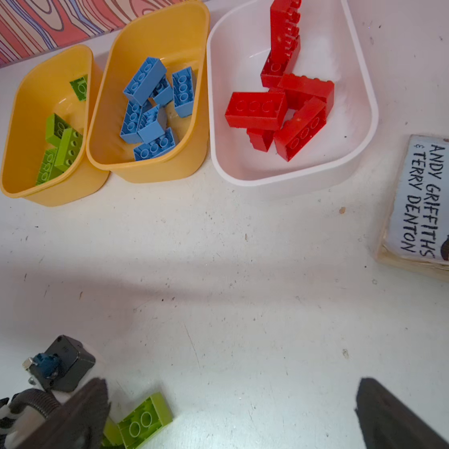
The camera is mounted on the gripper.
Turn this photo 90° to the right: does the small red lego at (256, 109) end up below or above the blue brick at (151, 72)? below
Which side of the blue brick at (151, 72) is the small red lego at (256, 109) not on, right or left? left
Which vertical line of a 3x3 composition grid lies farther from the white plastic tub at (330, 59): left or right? left
